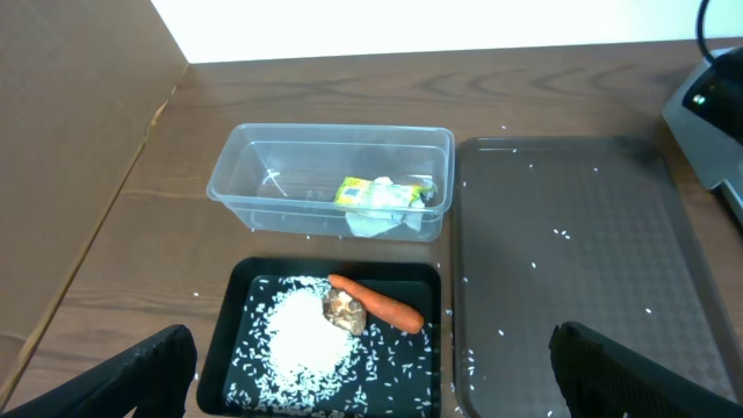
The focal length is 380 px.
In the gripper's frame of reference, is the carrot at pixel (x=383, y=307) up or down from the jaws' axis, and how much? down 23.5 cm
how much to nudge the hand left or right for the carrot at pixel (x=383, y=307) right 1.1 cm
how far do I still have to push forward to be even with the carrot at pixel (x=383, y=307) 28.8 cm
